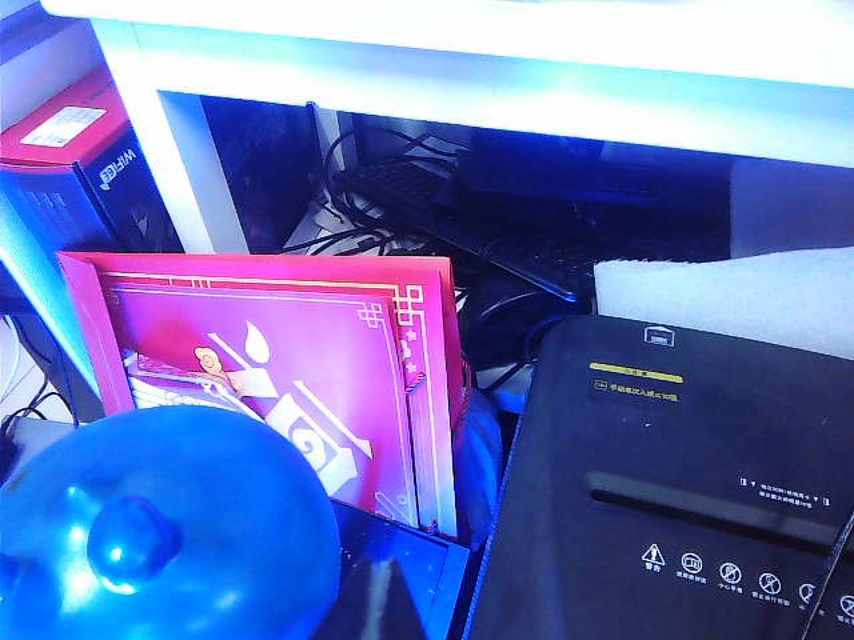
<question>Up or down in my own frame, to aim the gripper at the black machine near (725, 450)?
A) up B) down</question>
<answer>B</answer>
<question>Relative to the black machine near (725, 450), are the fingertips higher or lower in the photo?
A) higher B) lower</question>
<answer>B</answer>
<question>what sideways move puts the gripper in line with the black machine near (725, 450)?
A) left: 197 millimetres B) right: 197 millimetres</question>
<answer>B</answer>
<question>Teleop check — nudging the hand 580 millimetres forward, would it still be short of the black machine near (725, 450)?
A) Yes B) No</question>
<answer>B</answer>
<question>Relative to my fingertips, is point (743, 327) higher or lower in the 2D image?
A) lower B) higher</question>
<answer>B</answer>
